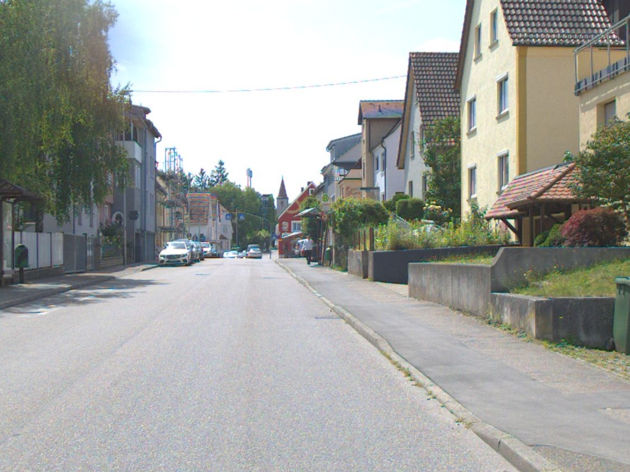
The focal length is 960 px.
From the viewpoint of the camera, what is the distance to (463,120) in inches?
1714

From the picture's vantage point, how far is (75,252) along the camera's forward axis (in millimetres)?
42653

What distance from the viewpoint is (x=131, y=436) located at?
718 centimetres

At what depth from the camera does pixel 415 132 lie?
55.3 meters

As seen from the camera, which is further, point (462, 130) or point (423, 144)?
point (423, 144)

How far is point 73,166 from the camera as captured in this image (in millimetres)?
38126

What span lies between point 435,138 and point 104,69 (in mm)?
17498

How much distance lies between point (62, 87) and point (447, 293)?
15708 millimetres

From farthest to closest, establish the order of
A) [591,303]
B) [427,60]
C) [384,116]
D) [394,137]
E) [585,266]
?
[384,116] > [394,137] > [427,60] > [585,266] > [591,303]

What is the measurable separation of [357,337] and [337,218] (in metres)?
31.9

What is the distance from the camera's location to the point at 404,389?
9751mm

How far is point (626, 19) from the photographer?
23.1m

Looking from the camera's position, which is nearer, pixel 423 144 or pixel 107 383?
pixel 107 383

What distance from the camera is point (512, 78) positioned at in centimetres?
3587

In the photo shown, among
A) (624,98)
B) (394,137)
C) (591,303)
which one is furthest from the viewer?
(394,137)

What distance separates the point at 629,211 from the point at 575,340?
898 cm

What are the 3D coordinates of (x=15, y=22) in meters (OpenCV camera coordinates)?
(-8.51, -5.78, 27.09)

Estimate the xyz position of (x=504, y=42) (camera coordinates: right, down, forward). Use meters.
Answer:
(7.19, -7.02, 36.83)

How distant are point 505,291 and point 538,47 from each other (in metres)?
21.4

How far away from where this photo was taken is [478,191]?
40890 millimetres

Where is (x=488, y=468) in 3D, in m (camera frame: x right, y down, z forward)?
(1.17, 1.50, 6.50)

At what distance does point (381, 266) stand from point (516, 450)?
25.3m

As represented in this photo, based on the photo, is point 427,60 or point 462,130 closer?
point 462,130
